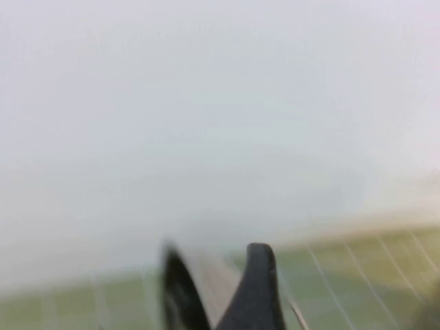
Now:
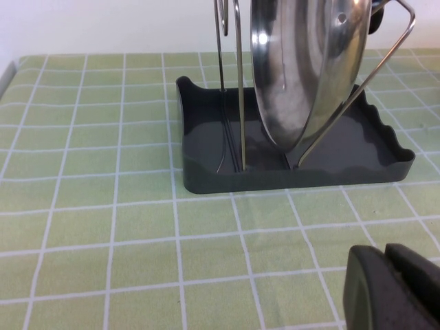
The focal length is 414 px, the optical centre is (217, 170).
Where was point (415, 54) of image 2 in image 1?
[353, 257]
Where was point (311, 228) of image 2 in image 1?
out of view
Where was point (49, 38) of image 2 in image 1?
out of view
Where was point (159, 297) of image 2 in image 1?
out of view
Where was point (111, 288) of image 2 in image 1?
out of view
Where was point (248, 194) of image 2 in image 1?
out of view
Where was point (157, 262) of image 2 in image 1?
out of view
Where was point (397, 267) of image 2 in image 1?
on the gripper
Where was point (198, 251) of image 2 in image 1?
out of view
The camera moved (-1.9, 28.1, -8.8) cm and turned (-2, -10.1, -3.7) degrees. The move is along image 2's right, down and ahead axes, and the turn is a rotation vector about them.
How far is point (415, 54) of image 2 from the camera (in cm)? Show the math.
Match in image 1: (353, 257)
Lens distortion: small
Without the rotation = (353, 257) rotated by (2, 10.1, 3.7) degrees = (432, 260)
Parallax in y = 260 - 54 = 206 px
Pixels from centre = 260 - 170 = 90 px
Depth = (focal length · move down - pixels from centre · move ahead) / parallax = (414 · 28.1 - 90 · (-8.8)) / 206 = (11633.4 - (-792)) / 206 = 12425.4 / 206 = 60.3 cm
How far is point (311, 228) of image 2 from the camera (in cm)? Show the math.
Match in image 1: out of view, so can't triangulate
Depth ≈ 33.9 cm
